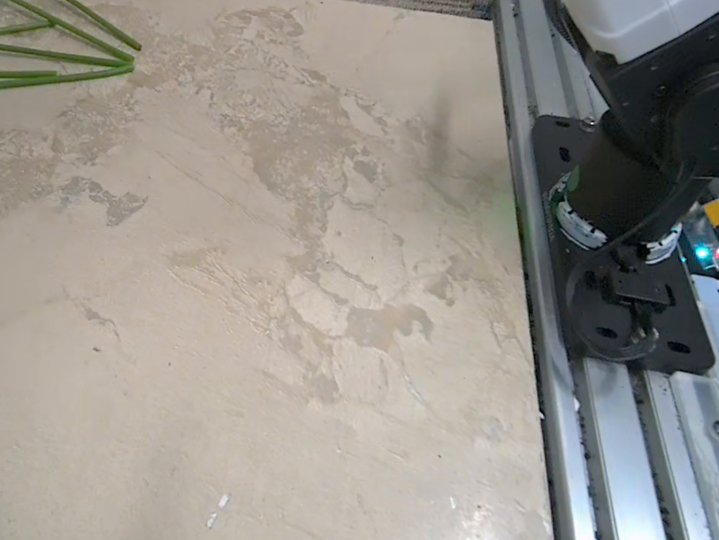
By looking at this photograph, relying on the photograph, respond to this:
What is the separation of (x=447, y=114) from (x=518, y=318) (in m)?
0.18

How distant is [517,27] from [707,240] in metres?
0.26

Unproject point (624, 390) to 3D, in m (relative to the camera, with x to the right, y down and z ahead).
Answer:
(0.130, 0.058, 0.353)

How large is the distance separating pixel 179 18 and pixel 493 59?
282 mm

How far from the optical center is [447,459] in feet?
1.00

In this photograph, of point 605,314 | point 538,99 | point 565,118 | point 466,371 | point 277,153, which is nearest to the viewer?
point 466,371

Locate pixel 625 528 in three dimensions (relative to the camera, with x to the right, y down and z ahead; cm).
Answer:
(11.2, 10.7, 30.6)

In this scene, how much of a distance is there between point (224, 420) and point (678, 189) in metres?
0.26

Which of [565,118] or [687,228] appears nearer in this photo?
[687,228]

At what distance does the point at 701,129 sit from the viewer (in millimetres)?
315

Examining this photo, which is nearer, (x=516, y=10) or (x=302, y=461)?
(x=302, y=461)

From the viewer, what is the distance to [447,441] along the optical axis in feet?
1.02

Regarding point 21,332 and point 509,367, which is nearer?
point 21,332

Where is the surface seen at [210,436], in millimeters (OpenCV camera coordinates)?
(-74, 75, 282)

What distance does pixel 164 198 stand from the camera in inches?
14.78

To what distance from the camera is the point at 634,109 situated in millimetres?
317

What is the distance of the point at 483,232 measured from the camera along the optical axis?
1.351 ft

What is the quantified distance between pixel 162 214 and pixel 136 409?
0.13m

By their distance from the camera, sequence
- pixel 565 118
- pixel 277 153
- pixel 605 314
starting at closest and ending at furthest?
pixel 605 314, pixel 277 153, pixel 565 118

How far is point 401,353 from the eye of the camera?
33.8 centimetres

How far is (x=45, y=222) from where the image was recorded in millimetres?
342

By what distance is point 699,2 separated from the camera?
28.9 cm

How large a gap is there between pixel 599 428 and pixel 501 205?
151 millimetres
